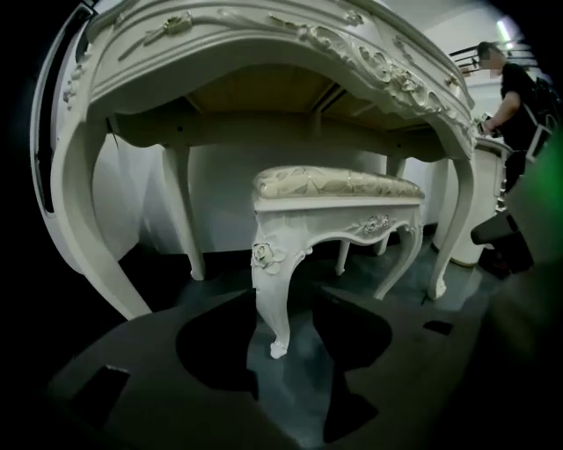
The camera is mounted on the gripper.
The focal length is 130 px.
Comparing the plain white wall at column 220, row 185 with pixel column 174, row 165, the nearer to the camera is pixel column 174, row 165.
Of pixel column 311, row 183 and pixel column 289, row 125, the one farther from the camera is pixel column 289, row 125.
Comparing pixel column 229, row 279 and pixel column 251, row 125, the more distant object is pixel column 229, row 279.
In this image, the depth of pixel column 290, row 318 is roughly 0.415 metres.
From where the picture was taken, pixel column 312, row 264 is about 0.649 metres away.
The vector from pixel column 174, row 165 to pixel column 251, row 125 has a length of 0.287 metres.
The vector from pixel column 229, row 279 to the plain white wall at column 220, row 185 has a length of 0.414 metres.
